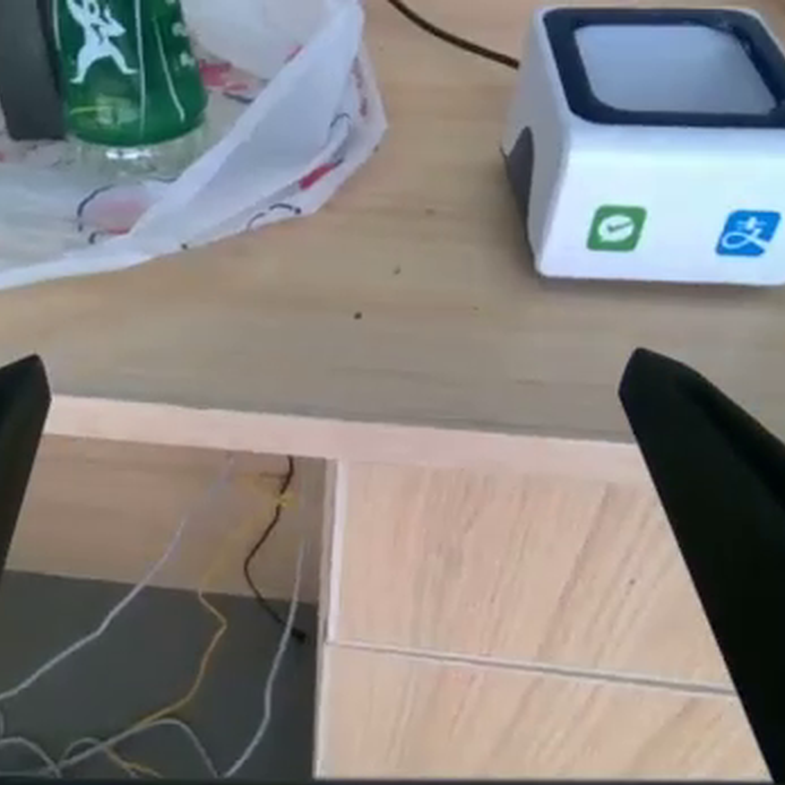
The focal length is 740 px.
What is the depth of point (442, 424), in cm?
23.3
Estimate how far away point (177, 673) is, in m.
1.19
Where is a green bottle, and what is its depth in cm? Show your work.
Position in the image: (136, 98)
Endpoints: (62, 87), (204, 87)
Size in pixels = 204 − 62 = 142 px
True size ≈ 5.4 cm
Depth = focal length × true size / size in pixels = 740 × 5.4 / 142 = 28.1 cm
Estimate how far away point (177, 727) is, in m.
1.14
